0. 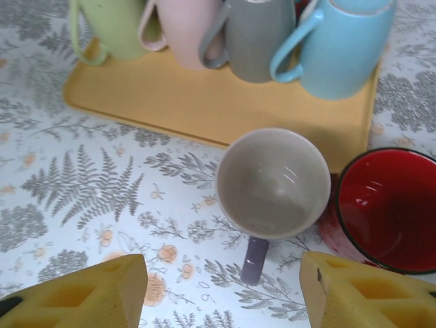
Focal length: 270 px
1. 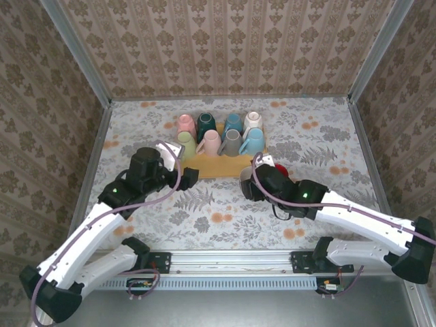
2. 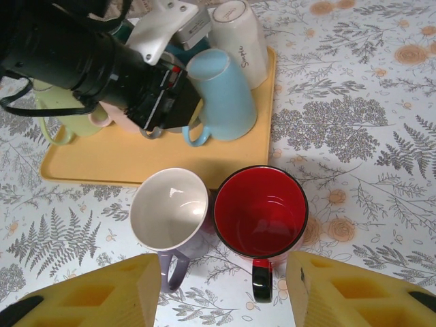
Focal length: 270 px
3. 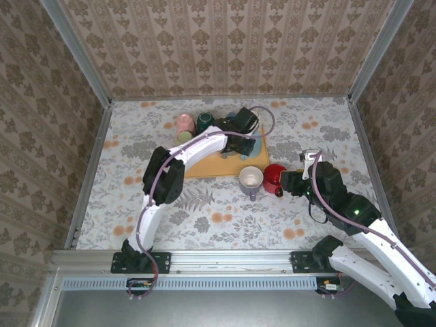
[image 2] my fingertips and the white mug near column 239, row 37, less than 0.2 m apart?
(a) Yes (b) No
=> b
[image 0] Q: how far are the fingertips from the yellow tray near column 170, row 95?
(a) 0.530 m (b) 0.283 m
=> b
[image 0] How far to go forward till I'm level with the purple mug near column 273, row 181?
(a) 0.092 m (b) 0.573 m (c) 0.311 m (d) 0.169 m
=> d
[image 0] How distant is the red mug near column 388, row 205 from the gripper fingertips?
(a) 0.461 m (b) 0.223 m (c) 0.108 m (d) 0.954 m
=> b
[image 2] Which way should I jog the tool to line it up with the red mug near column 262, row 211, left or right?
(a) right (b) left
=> a
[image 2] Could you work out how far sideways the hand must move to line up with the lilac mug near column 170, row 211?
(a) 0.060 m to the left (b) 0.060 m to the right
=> a
